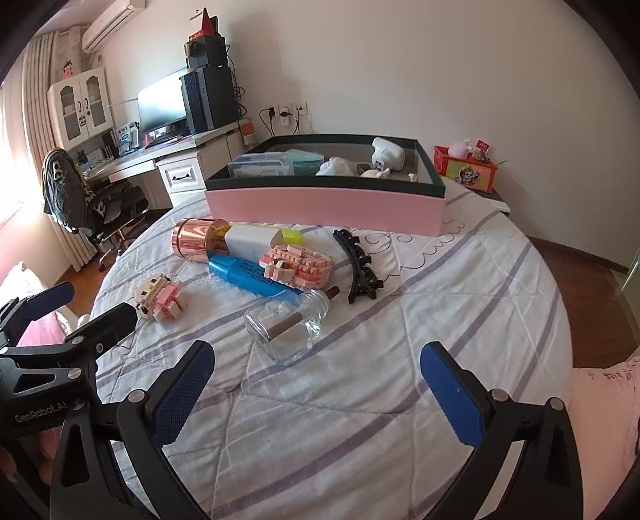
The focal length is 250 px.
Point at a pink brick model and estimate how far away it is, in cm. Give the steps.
Location: (296, 266)
Opposite edges: (263, 255), (329, 277)
Span in the image = √((329 - 263)² + (277 - 255)²) = 70 px
True span ≈ 5.3 cm
Depth = focal length × true span / span in the image = 250 × 5.3 / 70 = 18.9 cm
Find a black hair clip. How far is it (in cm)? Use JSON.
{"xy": [358, 266], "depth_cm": 20.4}
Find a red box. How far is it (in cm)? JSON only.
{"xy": [466, 170], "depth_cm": 99.3}
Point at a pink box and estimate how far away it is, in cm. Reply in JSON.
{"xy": [326, 200], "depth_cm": 25.0}
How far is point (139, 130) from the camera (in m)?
1.357
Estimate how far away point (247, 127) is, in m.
1.202
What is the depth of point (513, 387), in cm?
11.2
